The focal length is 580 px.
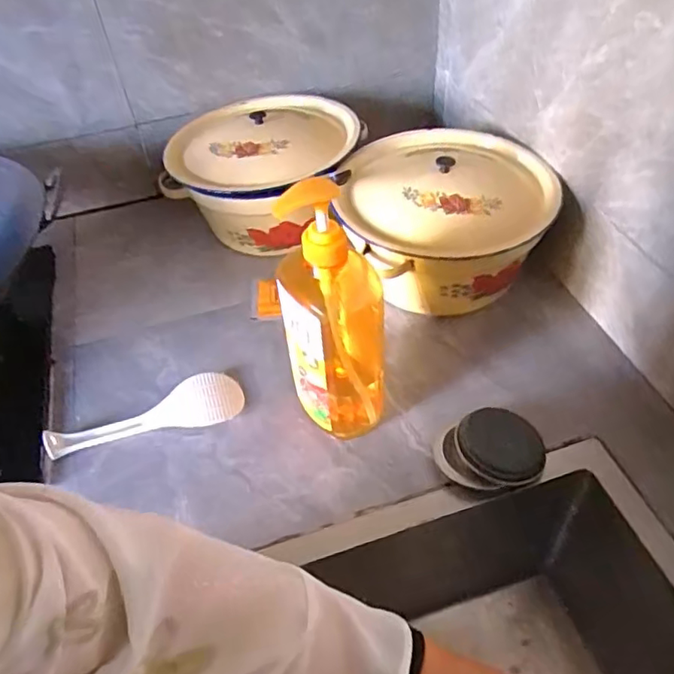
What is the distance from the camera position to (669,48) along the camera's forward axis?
474 millimetres

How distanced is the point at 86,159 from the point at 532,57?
583mm

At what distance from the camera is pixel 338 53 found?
80.9cm

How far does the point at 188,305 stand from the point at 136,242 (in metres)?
0.153

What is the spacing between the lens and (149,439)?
589mm

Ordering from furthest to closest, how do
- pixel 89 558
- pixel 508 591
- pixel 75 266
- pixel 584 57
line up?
pixel 75 266 > pixel 508 591 > pixel 584 57 > pixel 89 558

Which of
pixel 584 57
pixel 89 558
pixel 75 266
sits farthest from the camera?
pixel 75 266

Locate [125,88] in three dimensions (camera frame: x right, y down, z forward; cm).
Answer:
(-27.2, -31.9, 73.9)

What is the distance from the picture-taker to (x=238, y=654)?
281 millimetres

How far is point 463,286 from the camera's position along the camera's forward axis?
0.632 metres

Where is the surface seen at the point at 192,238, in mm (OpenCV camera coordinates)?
(-204, -140, 815)

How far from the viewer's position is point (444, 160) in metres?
0.636

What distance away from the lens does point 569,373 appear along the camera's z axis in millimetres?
615

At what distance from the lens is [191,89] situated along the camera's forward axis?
771 mm

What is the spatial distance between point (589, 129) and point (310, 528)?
48.3 cm

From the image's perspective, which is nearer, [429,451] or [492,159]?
[429,451]

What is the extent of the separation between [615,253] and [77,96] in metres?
0.666

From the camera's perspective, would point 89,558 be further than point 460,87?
No

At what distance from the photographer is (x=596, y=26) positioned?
539 mm

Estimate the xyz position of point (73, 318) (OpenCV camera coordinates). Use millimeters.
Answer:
(-325, -23, 710)

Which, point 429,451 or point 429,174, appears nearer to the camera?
point 429,451

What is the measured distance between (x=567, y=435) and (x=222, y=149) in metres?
0.511

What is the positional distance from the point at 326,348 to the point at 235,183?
26.2 centimetres
